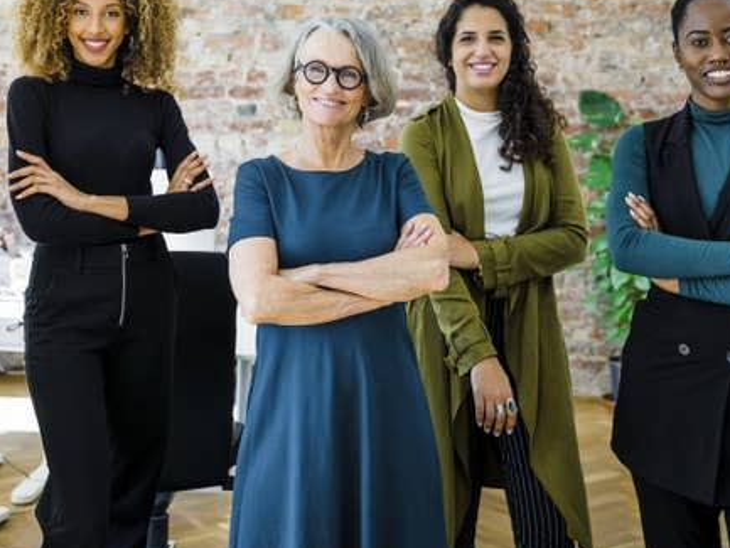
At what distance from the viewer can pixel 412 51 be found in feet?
19.1

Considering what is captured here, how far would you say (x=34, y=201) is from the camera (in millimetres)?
2032

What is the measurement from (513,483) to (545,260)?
522 mm

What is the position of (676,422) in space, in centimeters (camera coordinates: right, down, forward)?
(65, 31, 204)

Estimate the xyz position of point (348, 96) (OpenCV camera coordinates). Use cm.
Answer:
(-3, -34, 182)

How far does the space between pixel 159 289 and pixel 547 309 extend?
932 millimetres

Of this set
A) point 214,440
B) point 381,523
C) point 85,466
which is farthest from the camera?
point 214,440

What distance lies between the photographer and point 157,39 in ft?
7.48

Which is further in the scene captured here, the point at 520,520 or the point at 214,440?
the point at 214,440

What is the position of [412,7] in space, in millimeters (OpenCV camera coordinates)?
(290, -1643, 5781)

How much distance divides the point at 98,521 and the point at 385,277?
0.93m

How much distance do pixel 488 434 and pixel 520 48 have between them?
0.95 meters

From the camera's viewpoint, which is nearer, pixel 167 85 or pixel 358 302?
pixel 358 302

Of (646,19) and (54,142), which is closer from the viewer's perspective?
(54,142)

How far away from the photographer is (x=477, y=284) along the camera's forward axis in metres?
2.25

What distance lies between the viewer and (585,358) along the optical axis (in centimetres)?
593

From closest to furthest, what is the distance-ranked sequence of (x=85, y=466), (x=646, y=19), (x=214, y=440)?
(x=85, y=466) → (x=214, y=440) → (x=646, y=19)

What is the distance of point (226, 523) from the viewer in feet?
12.0

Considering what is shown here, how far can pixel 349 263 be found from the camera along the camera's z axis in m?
1.74

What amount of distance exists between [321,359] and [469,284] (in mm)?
628

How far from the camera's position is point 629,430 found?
6.99ft

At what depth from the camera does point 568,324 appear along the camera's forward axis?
19.4 feet

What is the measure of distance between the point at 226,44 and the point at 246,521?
15.1 ft
